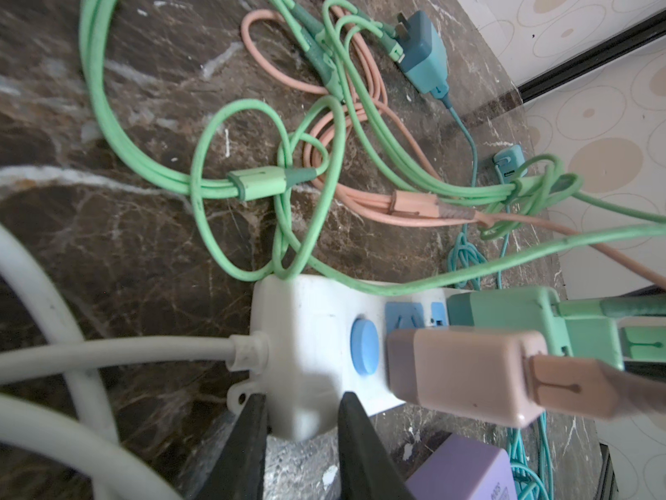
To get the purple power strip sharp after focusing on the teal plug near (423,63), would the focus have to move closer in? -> Yes
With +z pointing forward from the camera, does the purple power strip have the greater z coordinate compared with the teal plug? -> No
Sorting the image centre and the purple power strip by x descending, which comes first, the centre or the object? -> The object
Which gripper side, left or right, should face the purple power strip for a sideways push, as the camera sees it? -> Right
